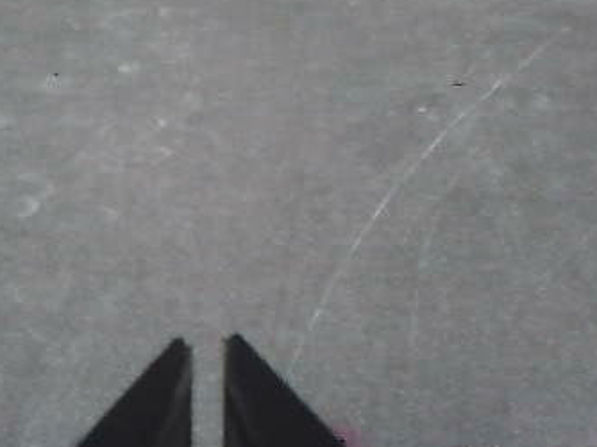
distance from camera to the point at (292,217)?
0.352 metres
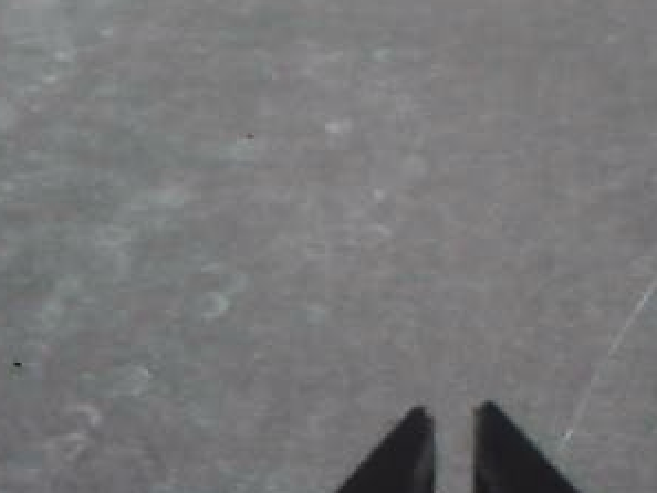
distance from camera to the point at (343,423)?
0.311 metres
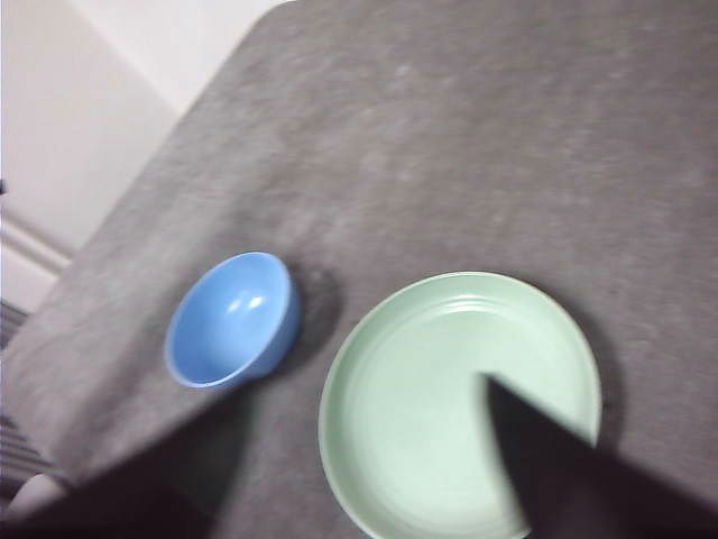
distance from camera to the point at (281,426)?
0.435 metres
